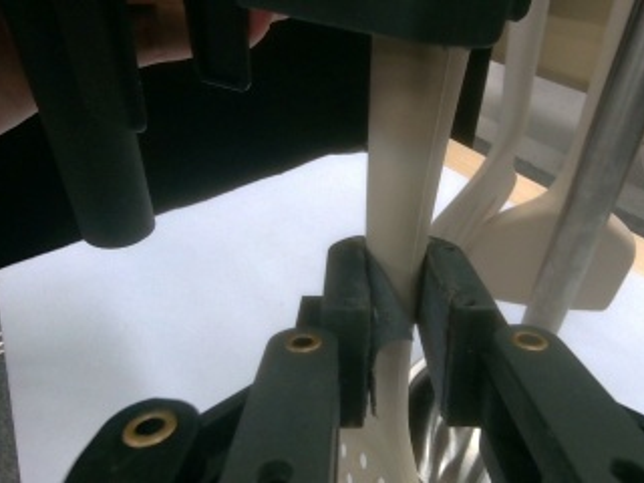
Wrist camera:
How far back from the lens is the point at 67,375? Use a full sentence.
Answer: Along the camera's viewing axis, the point at 67,375 is 34.8 centimetres out.
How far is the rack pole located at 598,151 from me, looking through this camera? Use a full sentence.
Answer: The camera depth at the rack pole located at 598,151 is 15.4 centimetres.
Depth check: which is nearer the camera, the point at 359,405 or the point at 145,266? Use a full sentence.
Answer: Checking the point at 359,405 against the point at 145,266, the one with less depth is the point at 359,405.
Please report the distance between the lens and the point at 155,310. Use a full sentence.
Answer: The range from the camera to the point at 155,310 is 39.2 centimetres.
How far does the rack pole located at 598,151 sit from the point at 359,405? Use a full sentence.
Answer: Taking depth into account, the point at 359,405 and the rack pole located at 598,151 are 13.9 centimetres apart.
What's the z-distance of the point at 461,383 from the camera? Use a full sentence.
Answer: The image puts the point at 461,383 at a depth of 7.5 centimetres.
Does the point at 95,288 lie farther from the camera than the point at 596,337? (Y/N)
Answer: Y
